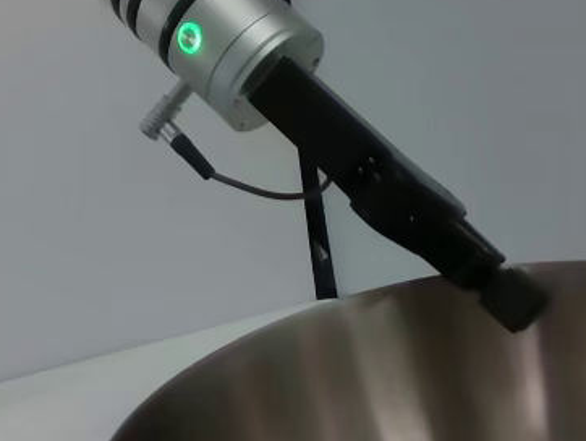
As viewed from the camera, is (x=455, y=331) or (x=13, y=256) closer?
(x=455, y=331)

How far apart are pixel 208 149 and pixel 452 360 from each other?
1.819ft

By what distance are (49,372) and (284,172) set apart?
0.975ft

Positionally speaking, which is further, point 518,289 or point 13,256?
point 13,256

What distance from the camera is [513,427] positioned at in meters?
0.39

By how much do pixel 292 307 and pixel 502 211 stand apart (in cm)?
27.9

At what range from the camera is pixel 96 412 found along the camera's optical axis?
0.72 metres

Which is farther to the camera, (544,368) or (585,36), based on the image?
(585,36)

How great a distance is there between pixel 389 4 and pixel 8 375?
1.499ft

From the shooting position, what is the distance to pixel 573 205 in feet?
2.33

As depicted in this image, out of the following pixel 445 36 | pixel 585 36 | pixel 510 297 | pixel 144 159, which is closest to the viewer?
pixel 510 297

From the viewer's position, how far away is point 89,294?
87.4 centimetres

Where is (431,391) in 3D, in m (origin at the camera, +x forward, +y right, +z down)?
(0.401, 0.055, 0.069)

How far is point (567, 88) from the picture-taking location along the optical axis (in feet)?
2.27

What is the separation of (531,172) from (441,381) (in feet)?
1.21

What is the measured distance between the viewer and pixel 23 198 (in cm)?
83.8

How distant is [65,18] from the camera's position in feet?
2.78

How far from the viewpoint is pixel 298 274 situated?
98.3cm

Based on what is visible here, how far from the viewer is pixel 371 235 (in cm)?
93.1

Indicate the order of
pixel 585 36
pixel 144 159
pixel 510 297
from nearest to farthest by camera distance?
pixel 510 297, pixel 585 36, pixel 144 159

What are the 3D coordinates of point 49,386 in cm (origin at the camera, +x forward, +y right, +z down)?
(80.5, -20.2, 13.8)

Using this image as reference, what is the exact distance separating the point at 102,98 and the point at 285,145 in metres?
0.19

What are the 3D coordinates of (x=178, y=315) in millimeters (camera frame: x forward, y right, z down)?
(919, -108, 90)
